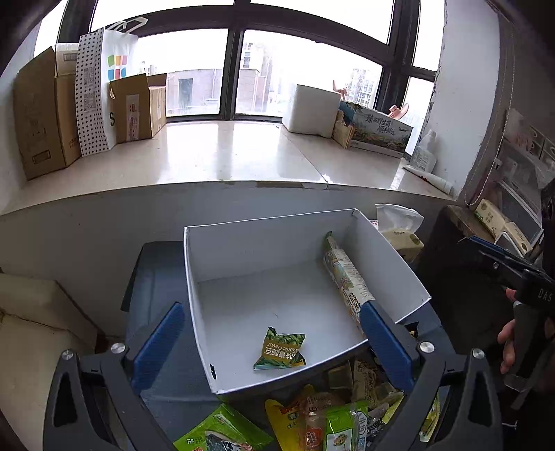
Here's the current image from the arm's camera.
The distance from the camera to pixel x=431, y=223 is 575 millimetres.
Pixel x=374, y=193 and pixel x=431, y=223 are 339 millimetres apart.
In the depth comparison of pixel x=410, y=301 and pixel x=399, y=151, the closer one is pixel x=410, y=301.
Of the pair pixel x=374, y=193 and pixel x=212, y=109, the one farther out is pixel x=212, y=109.
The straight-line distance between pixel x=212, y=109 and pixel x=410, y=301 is 894 millimetres.
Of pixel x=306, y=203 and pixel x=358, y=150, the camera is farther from pixel x=358, y=150.
